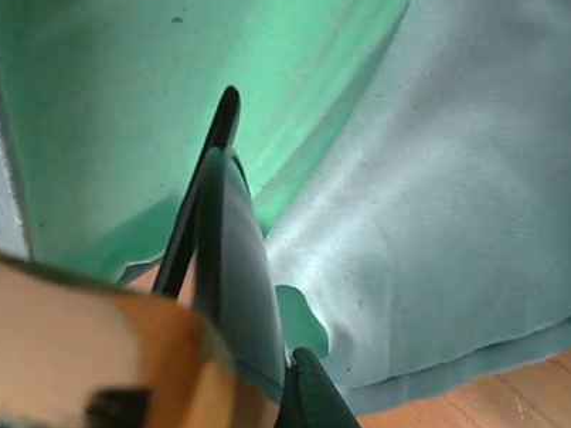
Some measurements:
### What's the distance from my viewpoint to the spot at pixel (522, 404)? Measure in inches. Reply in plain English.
That's 5.0 inches.

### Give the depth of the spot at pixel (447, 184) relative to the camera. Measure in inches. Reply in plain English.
Roughly 4.3 inches.

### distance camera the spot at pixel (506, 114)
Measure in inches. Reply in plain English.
The camera is 3.7 inches from the spot at pixel (506, 114).

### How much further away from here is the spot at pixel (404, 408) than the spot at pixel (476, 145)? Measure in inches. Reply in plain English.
Roughly 2.6 inches.

